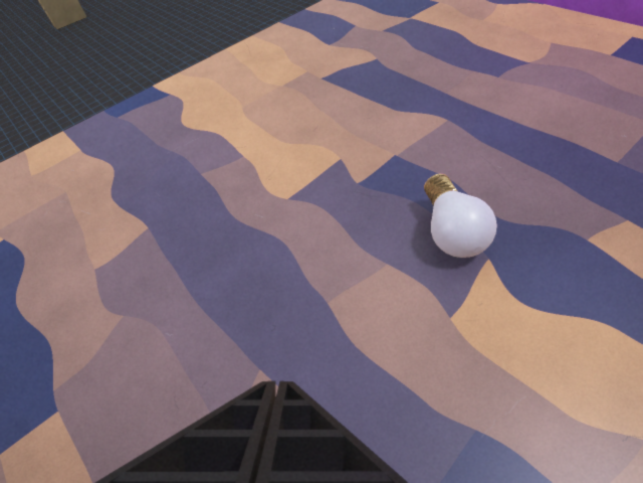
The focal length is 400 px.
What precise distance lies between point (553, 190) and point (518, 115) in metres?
0.069

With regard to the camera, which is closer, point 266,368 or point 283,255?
point 266,368

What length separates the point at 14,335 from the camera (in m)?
0.200

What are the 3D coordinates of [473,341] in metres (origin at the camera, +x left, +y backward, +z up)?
(-0.065, -0.170, -0.042)

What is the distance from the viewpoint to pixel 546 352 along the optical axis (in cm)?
16.3

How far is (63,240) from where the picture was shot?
23.8 centimetres

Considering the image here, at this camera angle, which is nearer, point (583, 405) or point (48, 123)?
point (583, 405)

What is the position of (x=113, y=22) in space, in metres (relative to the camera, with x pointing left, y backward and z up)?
(1.122, -2.152, 1.176)

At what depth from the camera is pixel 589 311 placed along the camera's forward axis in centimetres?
17.2

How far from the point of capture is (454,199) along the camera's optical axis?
18.4cm

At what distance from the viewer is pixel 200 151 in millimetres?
276

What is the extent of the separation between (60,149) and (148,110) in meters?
0.070

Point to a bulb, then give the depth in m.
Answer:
[459, 218], 0.177 m

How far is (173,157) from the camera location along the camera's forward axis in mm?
276

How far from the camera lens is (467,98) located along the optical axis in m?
0.277

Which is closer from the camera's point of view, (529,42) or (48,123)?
(529,42)

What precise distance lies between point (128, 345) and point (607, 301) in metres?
0.217

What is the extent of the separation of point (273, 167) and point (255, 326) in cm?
11.1
